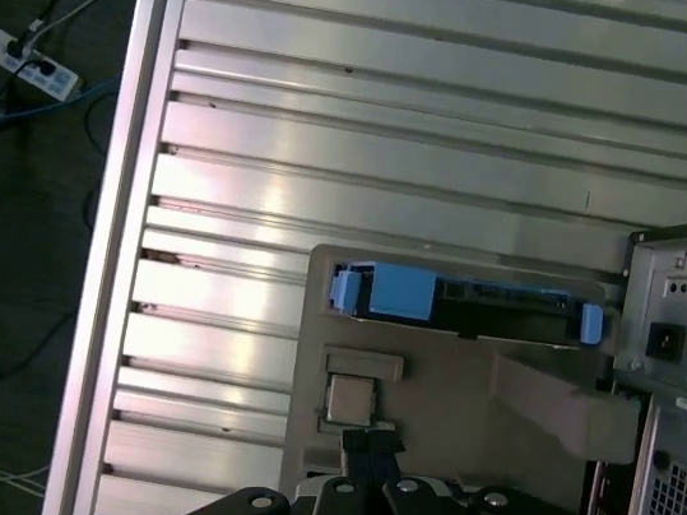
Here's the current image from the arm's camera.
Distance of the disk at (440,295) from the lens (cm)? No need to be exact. roughly 22 cm
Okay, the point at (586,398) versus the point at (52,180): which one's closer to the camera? the point at (586,398)
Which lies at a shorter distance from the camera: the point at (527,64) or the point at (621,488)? the point at (621,488)
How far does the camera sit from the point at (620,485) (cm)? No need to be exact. roughly 33 cm
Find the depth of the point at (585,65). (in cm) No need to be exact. roughly 39 cm
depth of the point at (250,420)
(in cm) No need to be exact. roughly 37 cm
